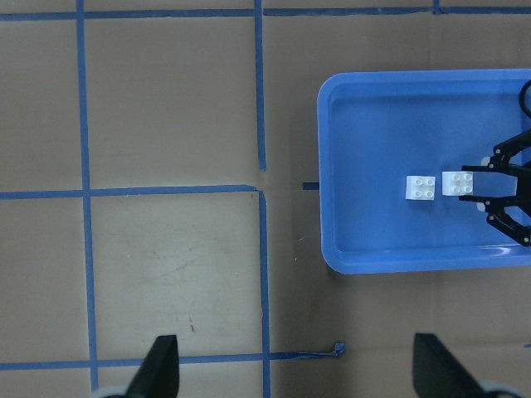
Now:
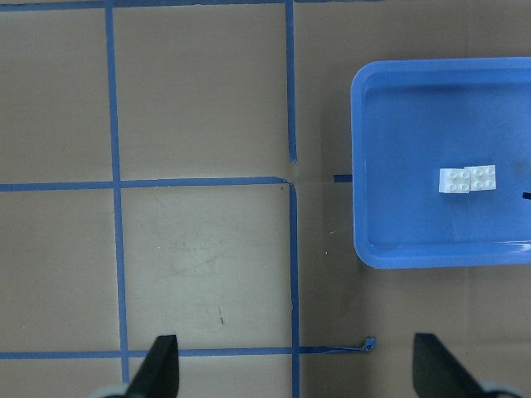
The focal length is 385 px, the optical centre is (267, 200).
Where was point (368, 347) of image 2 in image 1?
[338, 351]
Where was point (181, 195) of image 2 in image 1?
[151, 203]
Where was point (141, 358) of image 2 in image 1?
[111, 367]
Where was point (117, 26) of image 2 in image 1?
[87, 36]
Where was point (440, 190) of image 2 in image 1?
[406, 197]
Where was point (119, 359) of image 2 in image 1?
[87, 369]
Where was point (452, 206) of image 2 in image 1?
[418, 212]
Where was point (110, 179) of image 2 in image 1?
[80, 188]
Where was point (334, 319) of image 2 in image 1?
[304, 325]
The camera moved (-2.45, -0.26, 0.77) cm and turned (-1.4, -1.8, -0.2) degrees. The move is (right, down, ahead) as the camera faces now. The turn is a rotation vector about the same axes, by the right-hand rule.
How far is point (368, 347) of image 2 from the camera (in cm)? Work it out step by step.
Same point in image 1: (338, 351)
Lens distortion: small
With the camera's turn undone = (338, 351) rotated by (1.4, 1.8, 0.2) degrees = (349, 341)
Shift in x = 349 − 368 = -19 px
Pixels from centre = 349 − 267 = 82 px
Depth = (focal length × move right − pixels from centre × move ahead) ÷ shift = (385 × (-2.45) − 82 × 0.77) ÷ (-19) = (-943.25 − 63.14) ÷ (-19) = -1006.39 ÷ (-19) = 53.0 cm
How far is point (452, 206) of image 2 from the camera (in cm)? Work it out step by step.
Same point in image 1: (418, 212)
Lens distortion: small
With the camera's turn undone = (418, 212) rotated by (1.4, 1.8, 0.2) degrees = (432, 203)
Shift in x = 432 − 452 = -20 px
Pixels from centre = 432 − 267 = 165 px
Depth = (focal length × move right − pixels from centre × move ahead) ÷ shift = (385 × (-2.45) − 165 × 0.77) ÷ (-20) = (-943.25 − 127.05) ÷ (-20) = -1070.3 ÷ (-20) = 53.5 cm
